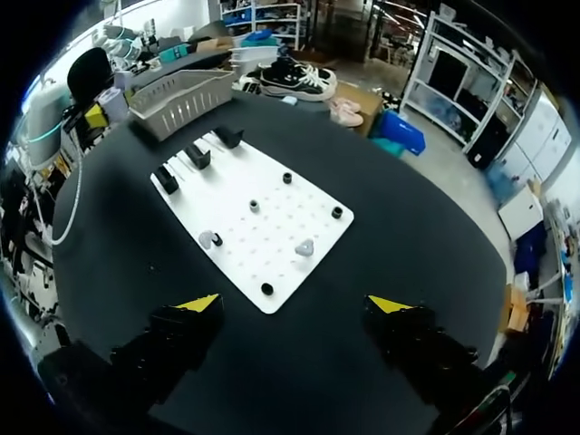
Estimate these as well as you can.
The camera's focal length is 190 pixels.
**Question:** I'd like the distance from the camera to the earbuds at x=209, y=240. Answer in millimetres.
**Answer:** 179 mm

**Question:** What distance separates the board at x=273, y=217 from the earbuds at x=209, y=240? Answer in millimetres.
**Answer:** 81 mm

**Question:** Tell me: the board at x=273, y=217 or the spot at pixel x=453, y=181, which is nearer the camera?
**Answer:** the board at x=273, y=217

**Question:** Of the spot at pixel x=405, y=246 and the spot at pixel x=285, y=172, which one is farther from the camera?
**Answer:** the spot at pixel x=285, y=172

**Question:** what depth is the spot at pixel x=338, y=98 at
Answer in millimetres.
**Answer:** 765 mm

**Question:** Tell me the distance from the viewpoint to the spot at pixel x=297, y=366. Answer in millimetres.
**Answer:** 158 mm

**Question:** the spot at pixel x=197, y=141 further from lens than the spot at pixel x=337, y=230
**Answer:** yes

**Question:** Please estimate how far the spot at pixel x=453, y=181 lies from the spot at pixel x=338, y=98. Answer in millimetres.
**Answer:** 1594 mm

